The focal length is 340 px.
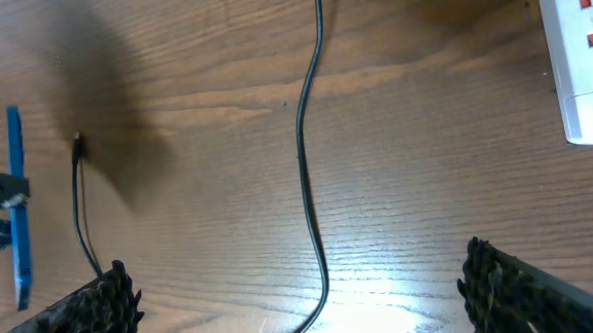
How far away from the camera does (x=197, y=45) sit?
0.307m

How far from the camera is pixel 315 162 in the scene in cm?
27.3

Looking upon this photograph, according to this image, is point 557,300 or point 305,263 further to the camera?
point 305,263

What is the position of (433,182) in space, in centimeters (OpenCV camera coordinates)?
(9.8, 1.1, 24.2)

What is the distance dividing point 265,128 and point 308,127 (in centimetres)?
3.9

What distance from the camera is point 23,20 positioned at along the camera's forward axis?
0.396 m

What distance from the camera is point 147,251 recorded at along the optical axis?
1.125ft

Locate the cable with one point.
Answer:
(300, 135)

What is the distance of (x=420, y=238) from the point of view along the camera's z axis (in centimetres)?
24.8

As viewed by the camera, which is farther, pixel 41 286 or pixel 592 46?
pixel 41 286

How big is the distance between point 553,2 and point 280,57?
183 mm

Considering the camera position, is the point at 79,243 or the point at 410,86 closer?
the point at 410,86

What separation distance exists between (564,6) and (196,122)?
27.9 cm

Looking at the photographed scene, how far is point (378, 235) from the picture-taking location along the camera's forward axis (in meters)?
0.258

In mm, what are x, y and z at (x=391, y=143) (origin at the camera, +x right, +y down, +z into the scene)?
(71, -17, 251)

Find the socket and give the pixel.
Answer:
[581, 52]

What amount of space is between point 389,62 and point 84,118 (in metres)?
0.329

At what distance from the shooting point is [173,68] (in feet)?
1.043

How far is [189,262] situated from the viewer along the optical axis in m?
0.324
